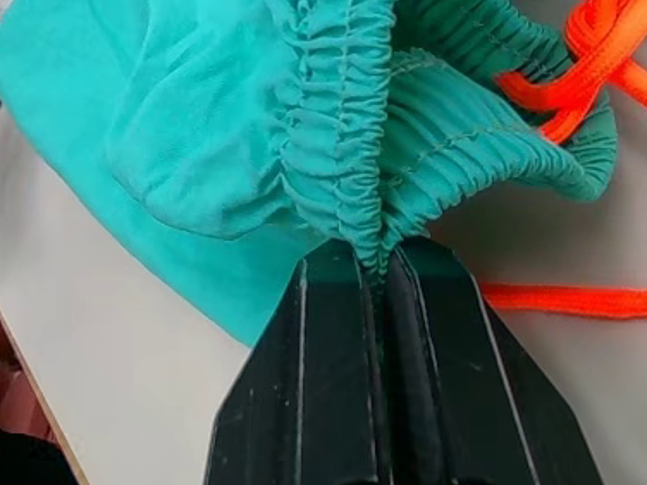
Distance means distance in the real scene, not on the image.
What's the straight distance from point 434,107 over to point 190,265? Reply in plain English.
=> Between point 434,107 and point 190,265, the distance is 92mm.
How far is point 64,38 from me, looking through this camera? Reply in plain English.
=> The z-distance from the camera to point 64,38 is 218mm.
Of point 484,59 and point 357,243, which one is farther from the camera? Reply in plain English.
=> When point 357,243 and point 484,59 are compared by camera distance, the farther is point 484,59.
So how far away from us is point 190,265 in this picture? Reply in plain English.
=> The depth of point 190,265 is 171mm.
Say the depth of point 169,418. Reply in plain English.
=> The z-distance from the camera to point 169,418 is 215mm.
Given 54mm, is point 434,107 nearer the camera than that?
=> No
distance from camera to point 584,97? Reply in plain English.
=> Point 584,97 lies at roughly 115mm from the camera.
